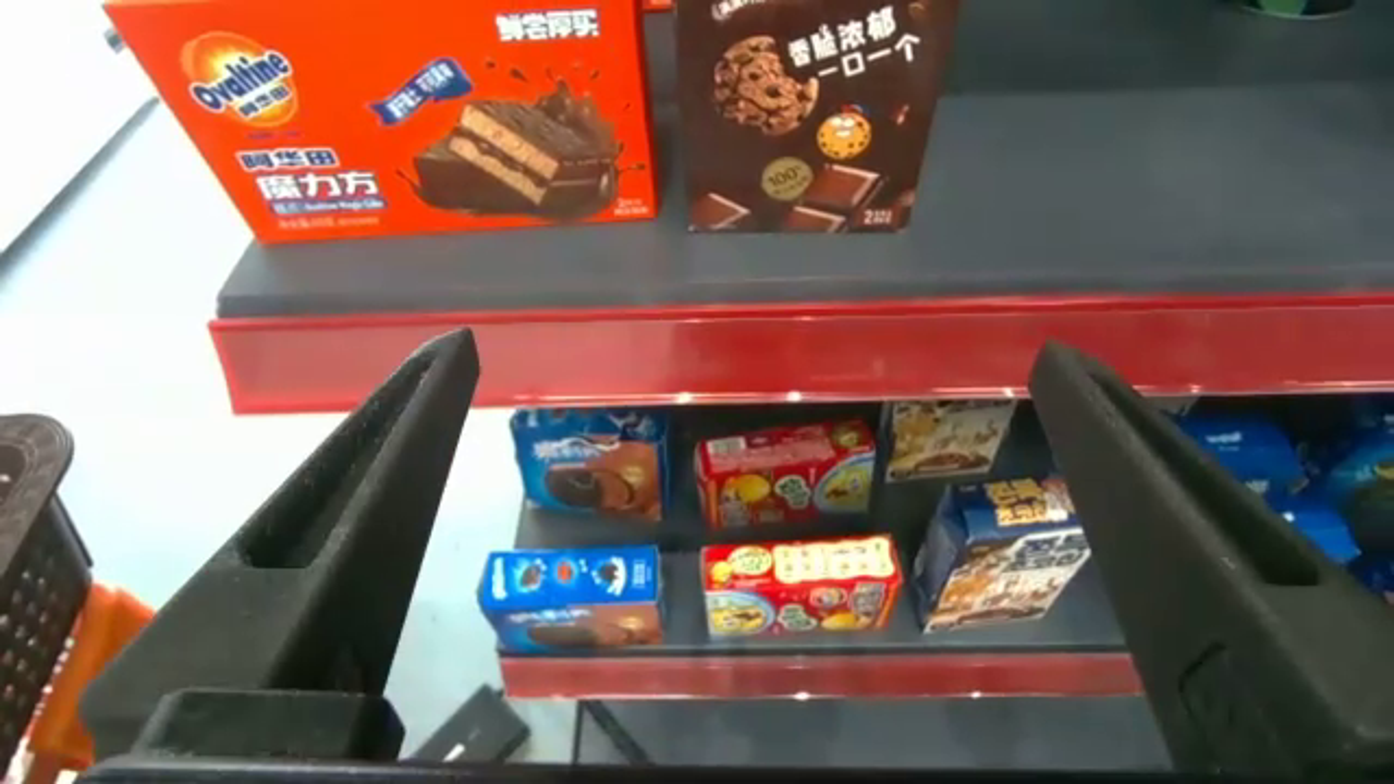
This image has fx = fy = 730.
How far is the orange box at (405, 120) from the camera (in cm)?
26.0
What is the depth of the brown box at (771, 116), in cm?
24.3
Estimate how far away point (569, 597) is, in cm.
52.6
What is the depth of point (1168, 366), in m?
0.273
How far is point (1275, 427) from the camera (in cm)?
54.3
